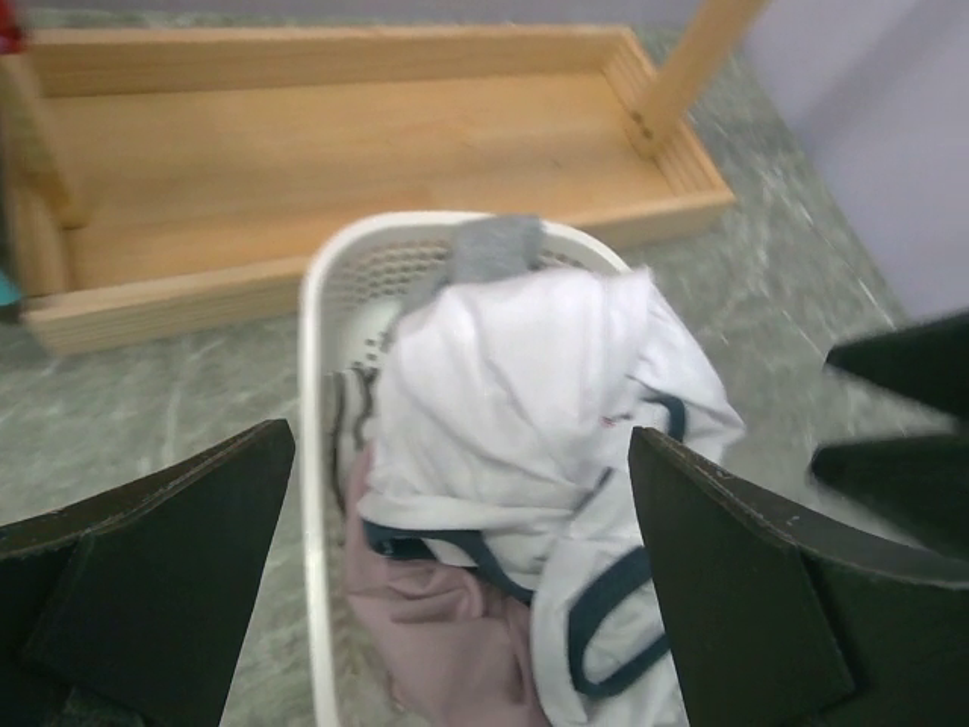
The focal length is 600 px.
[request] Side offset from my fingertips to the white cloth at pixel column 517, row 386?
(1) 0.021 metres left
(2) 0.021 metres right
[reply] 2
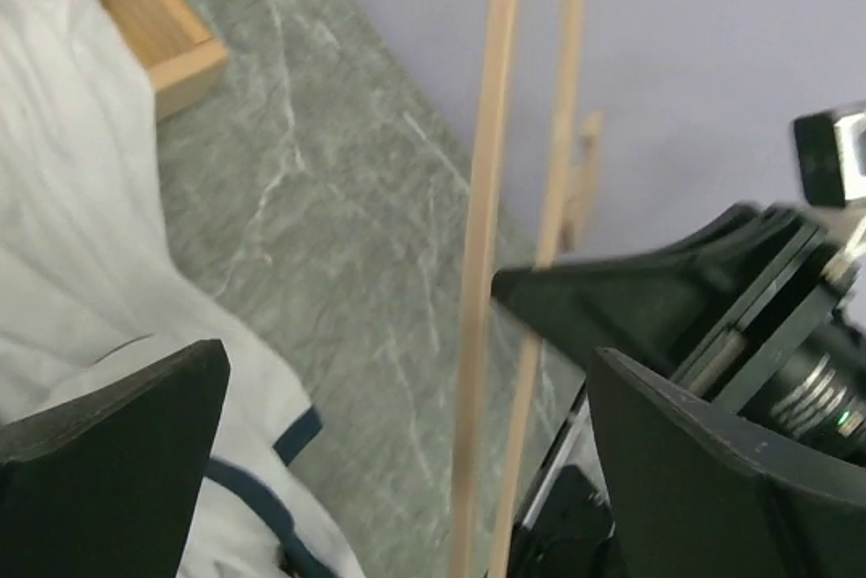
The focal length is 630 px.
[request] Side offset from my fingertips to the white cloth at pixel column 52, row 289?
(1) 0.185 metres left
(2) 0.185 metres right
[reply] 1
